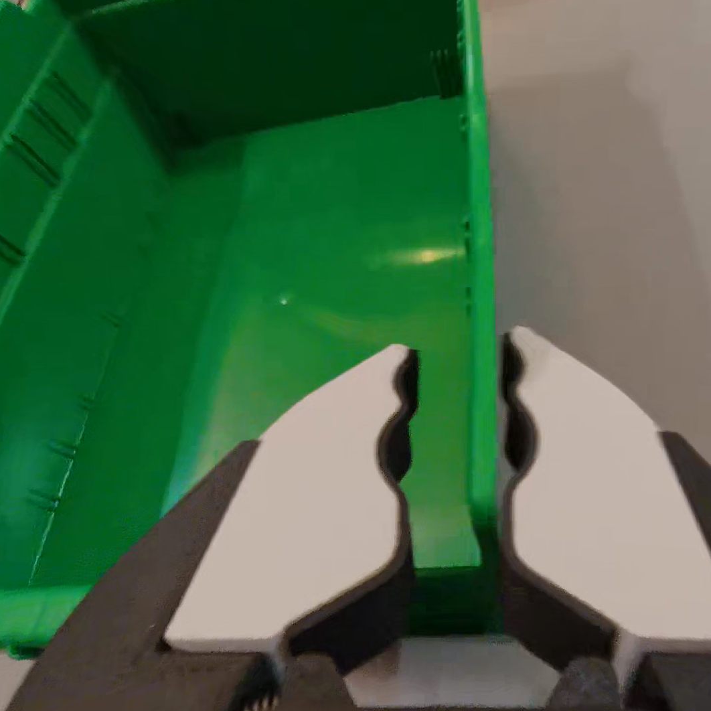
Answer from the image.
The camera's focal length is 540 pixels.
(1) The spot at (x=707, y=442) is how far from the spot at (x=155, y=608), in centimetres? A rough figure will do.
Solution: 17 cm.
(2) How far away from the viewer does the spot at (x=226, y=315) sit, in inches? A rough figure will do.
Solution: 11 in.
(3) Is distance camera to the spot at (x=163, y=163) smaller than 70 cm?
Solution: Yes.
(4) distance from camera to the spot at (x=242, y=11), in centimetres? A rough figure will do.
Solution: 29 cm.
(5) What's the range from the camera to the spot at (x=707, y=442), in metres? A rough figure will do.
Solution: 0.17 m.
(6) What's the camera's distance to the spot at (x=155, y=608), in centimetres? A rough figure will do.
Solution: 7 cm.
